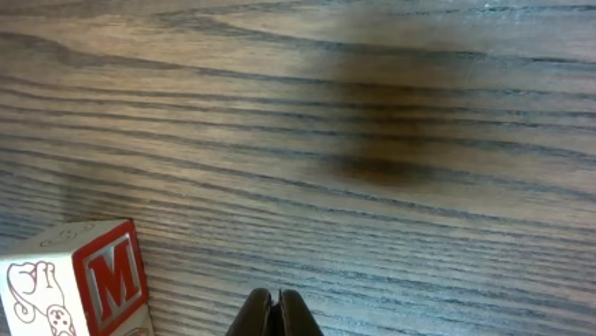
the point at (563,291) depth value:
121 mm.
viewer distance to the point at (154,37):
133 mm.
the point at (524,206) distance to camera:
119 mm.
the point at (578,233)/the point at (204,244) farther from lens:
The point at (204,244).
estimated depth of the point at (156,298):
154 mm.
the point at (433,0) depth:
113 mm.
